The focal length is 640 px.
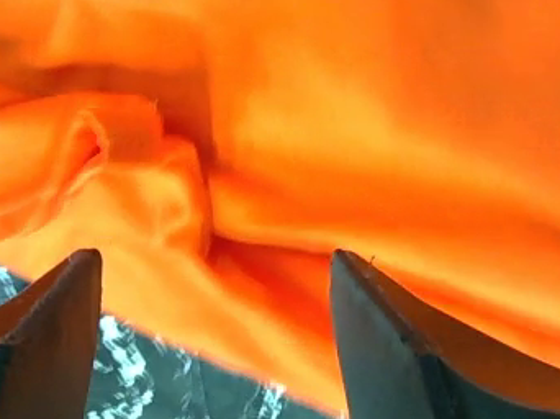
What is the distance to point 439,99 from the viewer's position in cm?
16.1

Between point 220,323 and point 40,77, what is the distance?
0.12 m

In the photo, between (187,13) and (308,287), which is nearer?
(187,13)

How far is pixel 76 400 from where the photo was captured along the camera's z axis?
122 mm

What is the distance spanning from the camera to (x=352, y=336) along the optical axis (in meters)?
0.13

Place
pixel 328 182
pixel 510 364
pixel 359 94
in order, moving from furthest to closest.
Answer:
1. pixel 328 182
2. pixel 359 94
3. pixel 510 364

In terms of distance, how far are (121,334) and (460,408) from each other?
290 mm

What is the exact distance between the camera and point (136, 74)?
204 millimetres

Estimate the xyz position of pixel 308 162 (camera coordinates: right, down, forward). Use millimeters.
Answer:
(8, -14, 190)

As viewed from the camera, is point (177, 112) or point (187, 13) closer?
point (187, 13)

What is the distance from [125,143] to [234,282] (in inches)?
2.28

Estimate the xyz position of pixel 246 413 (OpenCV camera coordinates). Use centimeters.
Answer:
(-1.7, 10.0, 31.9)

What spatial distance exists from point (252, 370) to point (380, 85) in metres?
0.15

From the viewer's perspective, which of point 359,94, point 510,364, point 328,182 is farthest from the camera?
point 328,182

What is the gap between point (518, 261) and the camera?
0.549 feet

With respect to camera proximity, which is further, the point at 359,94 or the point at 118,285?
the point at 118,285

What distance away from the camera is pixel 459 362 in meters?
0.09

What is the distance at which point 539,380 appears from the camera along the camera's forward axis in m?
0.08

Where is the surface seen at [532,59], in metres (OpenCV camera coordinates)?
(0.056, -0.033, 0.145)

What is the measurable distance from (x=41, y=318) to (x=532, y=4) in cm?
11.6

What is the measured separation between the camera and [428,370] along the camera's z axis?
3.32 inches

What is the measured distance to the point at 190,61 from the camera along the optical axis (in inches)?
7.47

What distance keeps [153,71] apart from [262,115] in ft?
0.13
